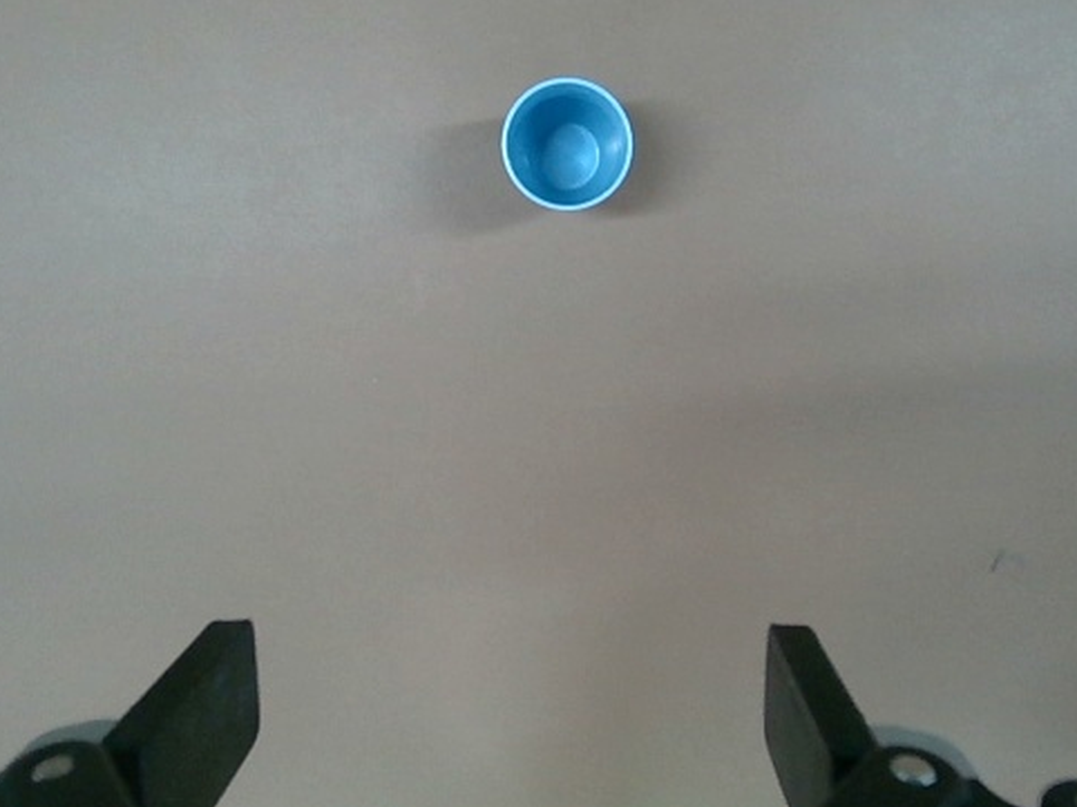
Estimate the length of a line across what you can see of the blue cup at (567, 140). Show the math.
Physical size ≈ 8.5 cm
Endpoints: (567, 79), (567, 209)
Size in pixels = 209 − 79 = 130 px
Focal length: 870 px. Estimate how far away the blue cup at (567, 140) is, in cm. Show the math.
Depth = focal length × physical size ÷ size in pixels = 870 × 8.5 ÷ 130 = 56.9 cm
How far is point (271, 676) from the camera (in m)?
0.68
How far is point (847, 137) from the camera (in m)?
0.62
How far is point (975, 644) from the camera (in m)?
0.68
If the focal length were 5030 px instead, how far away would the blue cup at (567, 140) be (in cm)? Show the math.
Depth = focal length × physical size ÷ size in pixels = 5030 × 8.5 ÷ 130 = 328.9 cm
